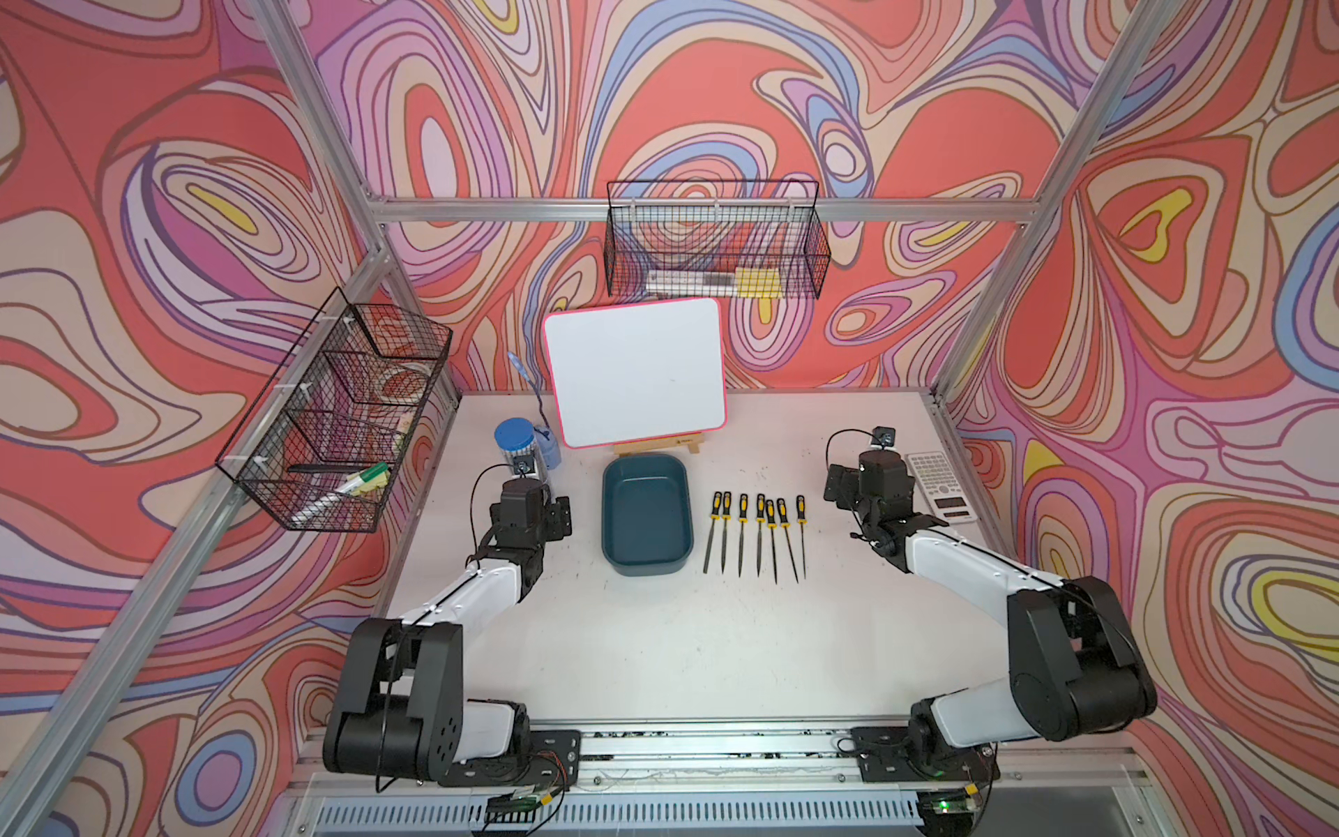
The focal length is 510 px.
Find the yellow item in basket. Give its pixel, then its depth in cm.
(762, 279), 92.4 cm
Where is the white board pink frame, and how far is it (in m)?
(644, 372), 1.045 m
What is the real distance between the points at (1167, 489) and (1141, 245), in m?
0.347
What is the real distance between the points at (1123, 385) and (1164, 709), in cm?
45.2
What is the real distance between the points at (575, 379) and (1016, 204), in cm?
87.5
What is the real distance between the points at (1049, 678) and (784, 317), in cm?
83.1
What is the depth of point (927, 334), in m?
1.149
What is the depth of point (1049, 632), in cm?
44.8
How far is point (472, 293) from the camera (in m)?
1.058
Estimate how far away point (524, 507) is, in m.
0.695
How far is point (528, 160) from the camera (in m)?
0.869
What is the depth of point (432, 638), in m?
0.463
